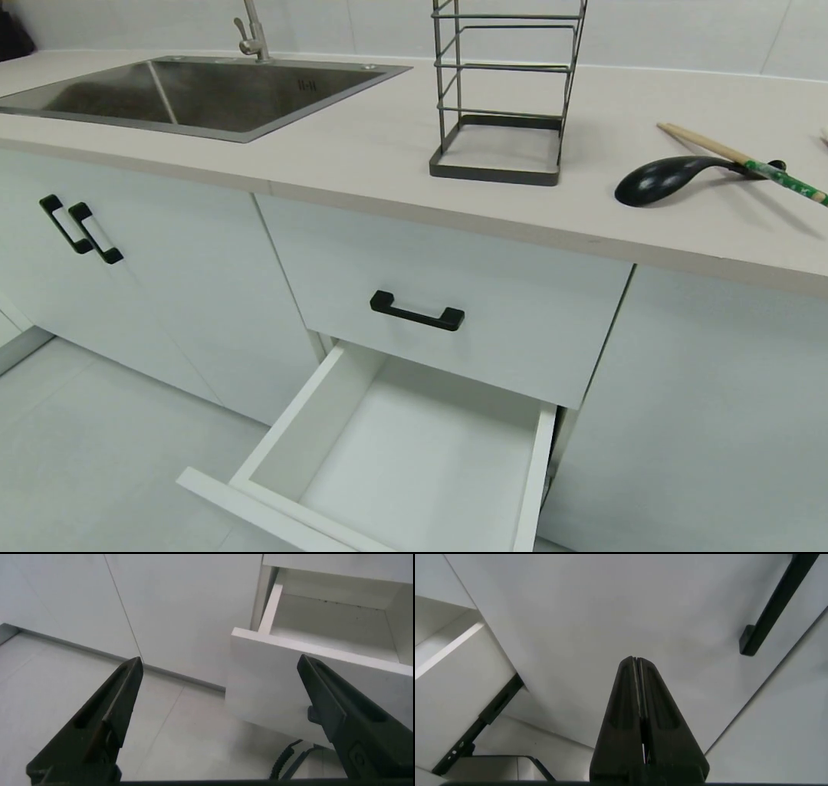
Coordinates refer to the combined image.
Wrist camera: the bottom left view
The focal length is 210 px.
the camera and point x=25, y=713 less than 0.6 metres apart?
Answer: no
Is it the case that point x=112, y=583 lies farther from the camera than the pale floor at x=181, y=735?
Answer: no
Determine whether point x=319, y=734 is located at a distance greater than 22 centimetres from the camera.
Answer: yes
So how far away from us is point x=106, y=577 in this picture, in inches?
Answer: 21.9
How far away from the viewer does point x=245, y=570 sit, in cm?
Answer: 41.4
